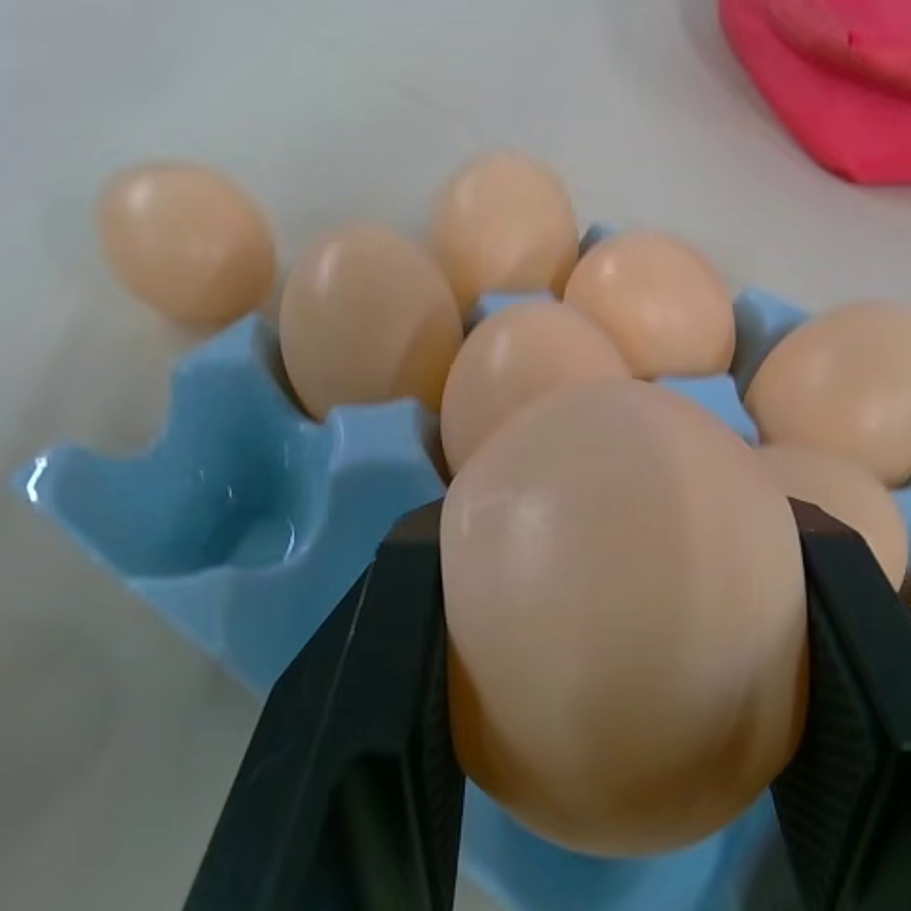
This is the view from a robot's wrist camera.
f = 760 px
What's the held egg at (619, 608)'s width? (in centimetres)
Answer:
3.2 cm
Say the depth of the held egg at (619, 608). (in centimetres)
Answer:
6.3 cm
